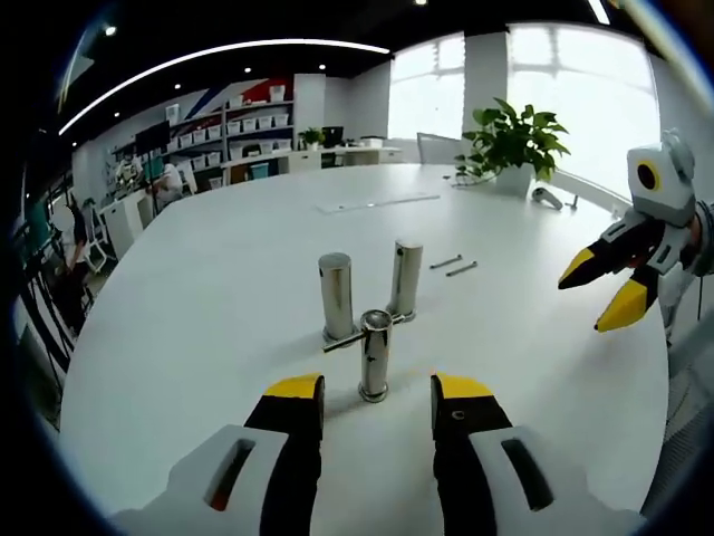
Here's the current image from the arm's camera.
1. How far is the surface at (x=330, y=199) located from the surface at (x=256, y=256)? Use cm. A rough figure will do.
27 centimetres
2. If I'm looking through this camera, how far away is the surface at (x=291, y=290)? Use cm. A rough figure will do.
22 centimetres
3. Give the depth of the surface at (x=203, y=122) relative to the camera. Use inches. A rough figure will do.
123 inches
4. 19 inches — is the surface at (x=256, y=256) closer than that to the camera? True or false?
True
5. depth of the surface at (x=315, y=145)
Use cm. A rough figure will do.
284 centimetres
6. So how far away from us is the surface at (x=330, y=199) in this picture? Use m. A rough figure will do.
0.50 metres
